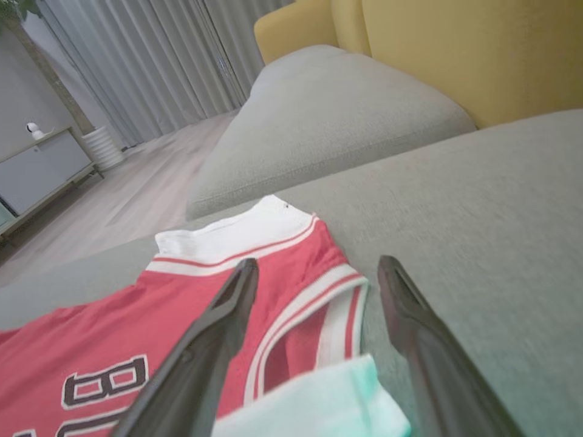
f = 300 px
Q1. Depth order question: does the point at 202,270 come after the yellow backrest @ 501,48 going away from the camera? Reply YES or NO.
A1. NO

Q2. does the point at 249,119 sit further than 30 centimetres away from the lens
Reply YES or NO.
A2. YES

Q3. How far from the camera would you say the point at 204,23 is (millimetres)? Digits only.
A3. 3152

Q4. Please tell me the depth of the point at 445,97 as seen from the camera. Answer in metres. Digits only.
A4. 0.541

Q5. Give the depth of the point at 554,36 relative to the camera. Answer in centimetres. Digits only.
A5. 36.4

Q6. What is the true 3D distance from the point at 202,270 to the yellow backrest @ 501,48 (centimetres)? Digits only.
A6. 50.3

